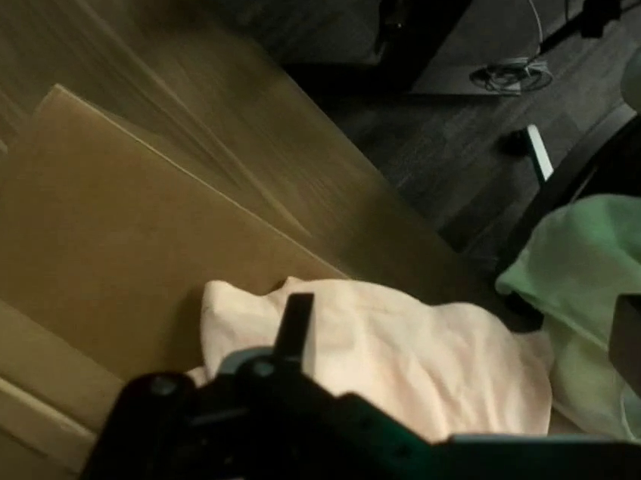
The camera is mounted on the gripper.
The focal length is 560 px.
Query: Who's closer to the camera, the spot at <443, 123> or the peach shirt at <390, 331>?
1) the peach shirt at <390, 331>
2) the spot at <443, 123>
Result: 1
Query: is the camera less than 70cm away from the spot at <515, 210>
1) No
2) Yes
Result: 1
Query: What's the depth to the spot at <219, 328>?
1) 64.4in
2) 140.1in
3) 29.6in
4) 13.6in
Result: 4
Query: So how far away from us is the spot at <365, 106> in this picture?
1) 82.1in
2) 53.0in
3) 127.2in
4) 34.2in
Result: 2
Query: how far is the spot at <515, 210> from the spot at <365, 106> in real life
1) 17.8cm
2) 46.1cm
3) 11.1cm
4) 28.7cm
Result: 2
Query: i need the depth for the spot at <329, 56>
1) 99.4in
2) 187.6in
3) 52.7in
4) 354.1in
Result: 3
